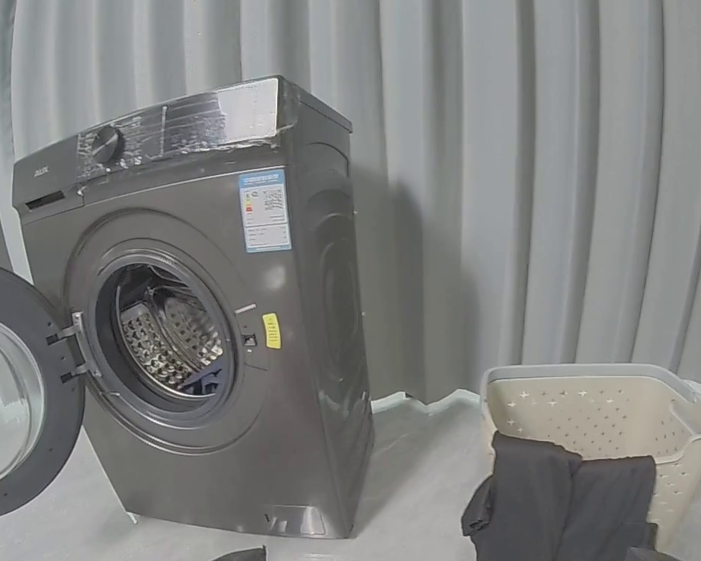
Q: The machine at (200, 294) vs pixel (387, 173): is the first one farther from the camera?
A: no
